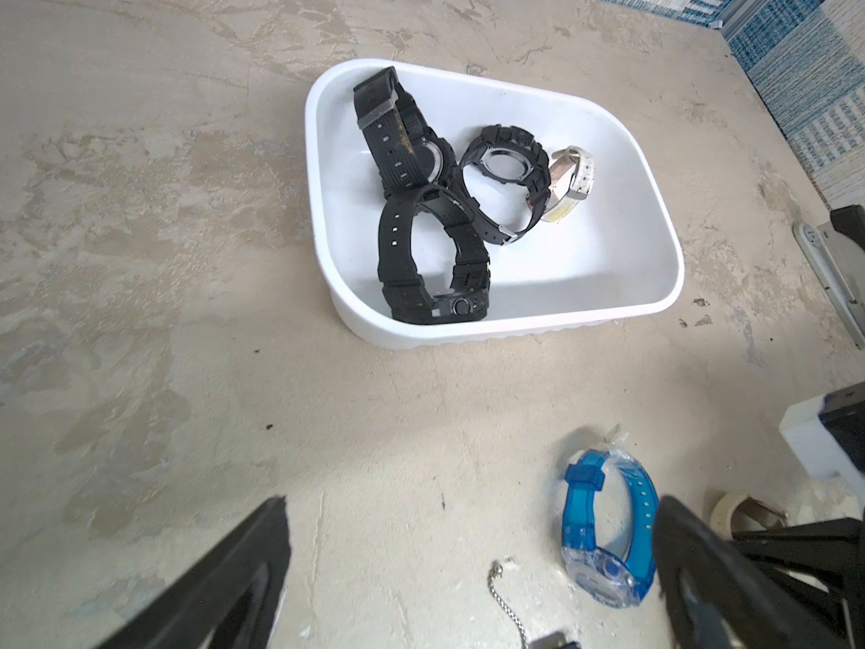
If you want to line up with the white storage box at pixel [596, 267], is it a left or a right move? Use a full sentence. To bring the tool in line with the white storage box at pixel [596, 267], nudge it right.
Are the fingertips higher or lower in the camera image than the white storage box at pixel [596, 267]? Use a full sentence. In the camera image, the fingertips appear lower than the white storage box at pixel [596, 267].
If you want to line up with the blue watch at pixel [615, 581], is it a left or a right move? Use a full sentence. To bring the tool in line with the blue watch at pixel [615, 581], nudge it right.
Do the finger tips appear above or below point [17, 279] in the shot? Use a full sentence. In the shot, the finger tips are below point [17, 279].
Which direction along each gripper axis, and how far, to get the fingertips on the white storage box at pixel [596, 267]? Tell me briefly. Go 10cm to the right, 4cm down and 24cm forward.
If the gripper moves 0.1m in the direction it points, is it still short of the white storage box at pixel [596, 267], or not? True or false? True
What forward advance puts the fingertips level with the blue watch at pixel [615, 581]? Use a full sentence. The forward distance from the fingertips along the gripper's pointing direction to the blue watch at pixel [615, 581] is 5cm.
